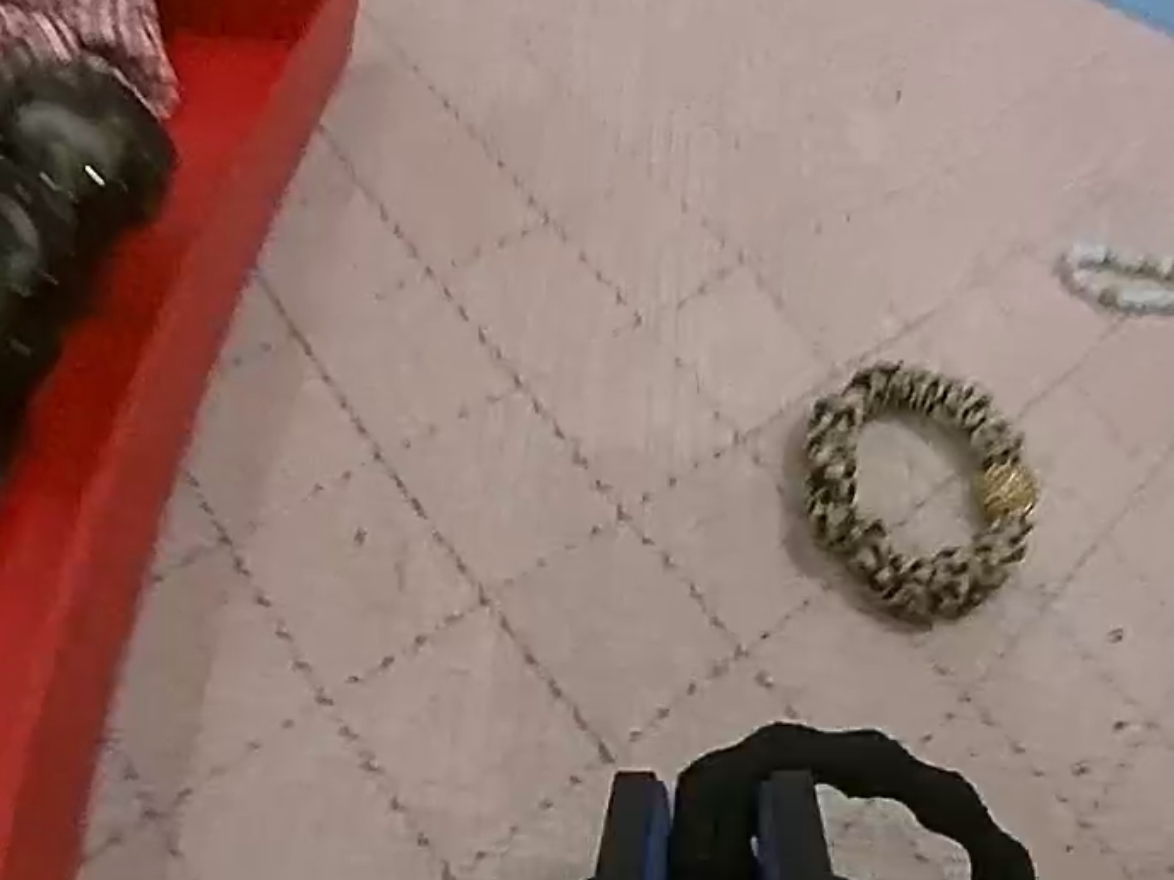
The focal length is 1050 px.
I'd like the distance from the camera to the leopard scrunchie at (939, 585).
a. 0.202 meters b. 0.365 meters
a
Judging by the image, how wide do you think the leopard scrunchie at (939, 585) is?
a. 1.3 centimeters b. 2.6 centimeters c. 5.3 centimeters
c
